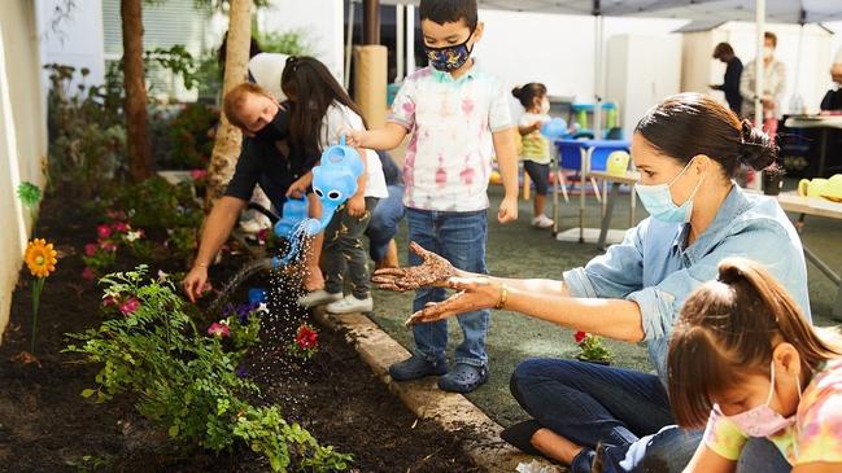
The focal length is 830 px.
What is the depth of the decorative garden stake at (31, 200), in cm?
348.2
